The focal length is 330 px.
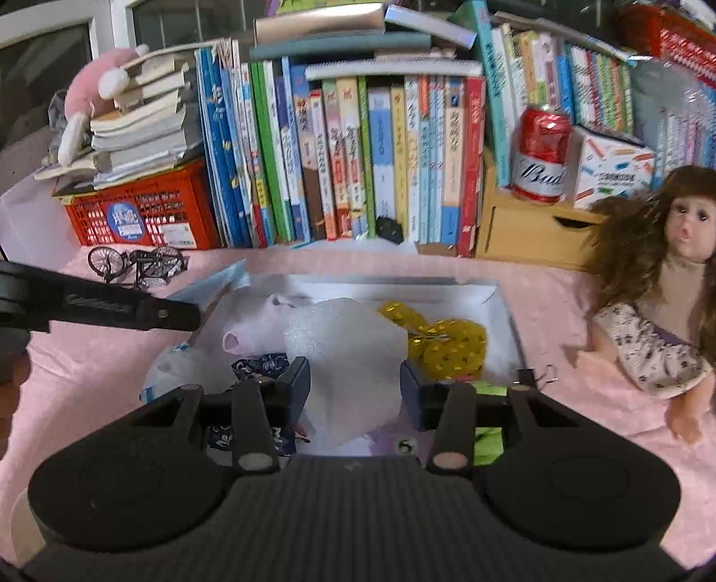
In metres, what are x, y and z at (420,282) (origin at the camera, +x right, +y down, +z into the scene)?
(0.069, -0.004, 0.347)

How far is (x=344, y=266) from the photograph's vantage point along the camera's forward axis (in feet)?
1.389

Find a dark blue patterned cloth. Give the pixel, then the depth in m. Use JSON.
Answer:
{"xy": [262, 365], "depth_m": 0.272}

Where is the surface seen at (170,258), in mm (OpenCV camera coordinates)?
(-271, -41, 437)

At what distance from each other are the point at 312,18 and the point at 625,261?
17.77 inches

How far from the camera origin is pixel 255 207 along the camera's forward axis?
1.456 feet

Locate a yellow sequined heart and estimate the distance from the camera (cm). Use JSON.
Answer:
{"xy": [441, 345], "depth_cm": 26.5}

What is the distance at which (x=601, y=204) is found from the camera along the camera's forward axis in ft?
1.074

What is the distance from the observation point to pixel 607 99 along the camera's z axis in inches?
11.56

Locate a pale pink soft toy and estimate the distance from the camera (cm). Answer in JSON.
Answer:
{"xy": [254, 328], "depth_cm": 27.7}

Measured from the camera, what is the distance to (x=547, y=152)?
11.96 inches

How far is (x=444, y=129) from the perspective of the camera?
0.363 meters

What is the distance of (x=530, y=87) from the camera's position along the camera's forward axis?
0.321m

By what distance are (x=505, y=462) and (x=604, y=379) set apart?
298 millimetres

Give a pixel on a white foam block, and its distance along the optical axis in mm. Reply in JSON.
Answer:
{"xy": [347, 354], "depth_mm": 132}

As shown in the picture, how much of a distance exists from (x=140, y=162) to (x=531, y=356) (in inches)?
21.23

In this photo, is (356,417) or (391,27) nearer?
(356,417)

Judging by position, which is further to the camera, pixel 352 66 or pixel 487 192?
pixel 487 192

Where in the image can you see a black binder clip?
(534, 376)

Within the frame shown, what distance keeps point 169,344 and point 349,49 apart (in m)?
0.392

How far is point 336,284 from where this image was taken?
35.6 cm

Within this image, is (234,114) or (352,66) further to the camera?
(234,114)
